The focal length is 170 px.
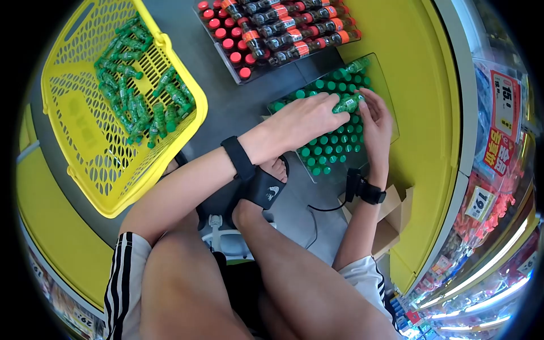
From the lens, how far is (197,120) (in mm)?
187

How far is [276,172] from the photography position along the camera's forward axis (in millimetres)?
489

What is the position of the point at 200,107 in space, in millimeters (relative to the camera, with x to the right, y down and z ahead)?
(-98, -83, 181)

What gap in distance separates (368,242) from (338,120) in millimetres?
252

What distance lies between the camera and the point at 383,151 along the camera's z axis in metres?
0.285

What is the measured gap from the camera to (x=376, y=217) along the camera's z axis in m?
0.314

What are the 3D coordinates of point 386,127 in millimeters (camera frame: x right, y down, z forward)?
(198, -93, 277)

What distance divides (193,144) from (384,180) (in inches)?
18.87

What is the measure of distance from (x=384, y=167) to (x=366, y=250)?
176 millimetres

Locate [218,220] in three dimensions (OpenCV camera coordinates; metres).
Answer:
(-0.198, 0.135, 0.505)

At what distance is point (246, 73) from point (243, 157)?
0.190m

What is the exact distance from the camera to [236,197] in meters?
0.510

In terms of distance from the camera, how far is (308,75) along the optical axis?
0.428 metres

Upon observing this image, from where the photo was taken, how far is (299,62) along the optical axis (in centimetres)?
40.8

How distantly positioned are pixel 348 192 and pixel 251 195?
250 mm

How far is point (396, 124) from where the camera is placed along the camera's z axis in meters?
0.383

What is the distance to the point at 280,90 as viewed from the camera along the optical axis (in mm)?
445

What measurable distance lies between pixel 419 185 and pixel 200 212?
2.377ft
